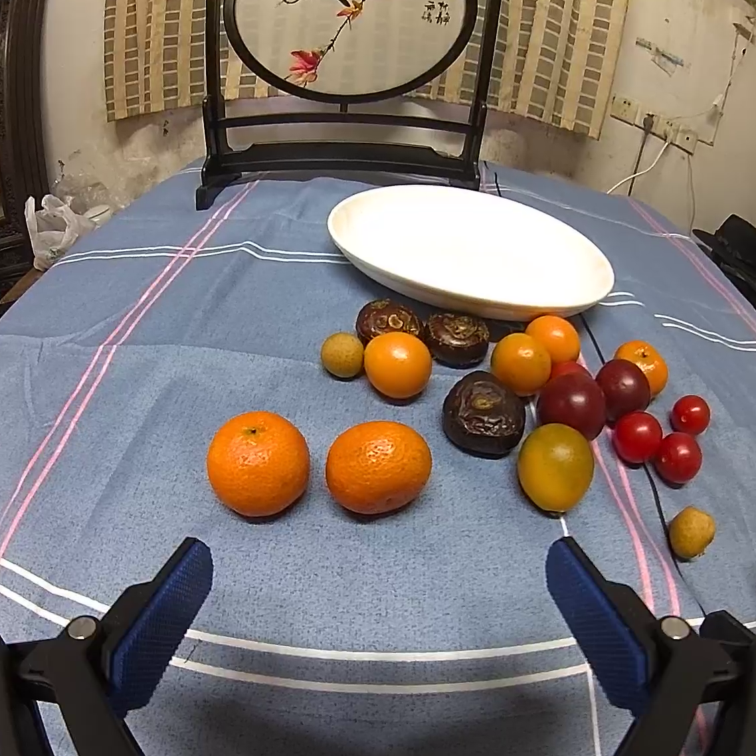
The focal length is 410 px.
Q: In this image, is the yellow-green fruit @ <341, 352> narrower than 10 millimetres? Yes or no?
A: no
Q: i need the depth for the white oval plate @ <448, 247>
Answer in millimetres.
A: roughly 353 millimetres
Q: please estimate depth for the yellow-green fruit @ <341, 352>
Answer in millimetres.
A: roughly 224 millimetres
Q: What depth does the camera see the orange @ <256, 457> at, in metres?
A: roughly 0.156 metres
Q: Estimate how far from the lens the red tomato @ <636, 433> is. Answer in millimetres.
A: roughly 199 millimetres
